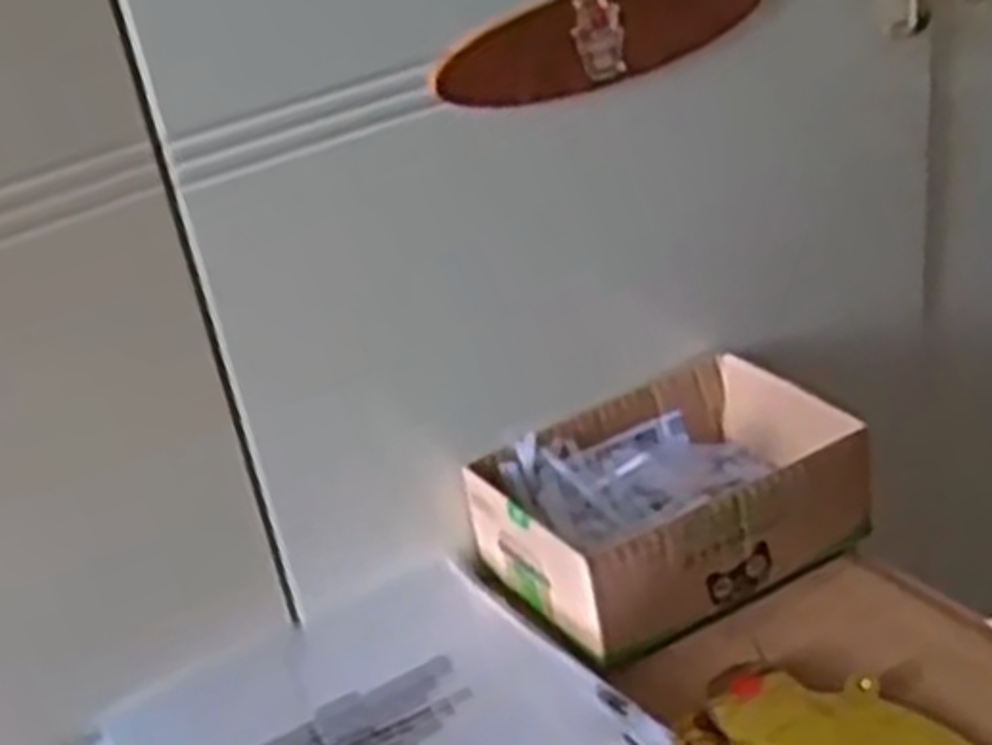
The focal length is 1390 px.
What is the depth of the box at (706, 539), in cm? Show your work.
Edge pixels: (502, 583), (859, 418)
Actual span ≈ 21.0 cm
Apparent span = √((859 − 502)² + (583 − 418)²) = 393 px
Distance from the camera = focal length × actual span / apparent span = 1390 × 21.0 / 393 = 74.3 cm
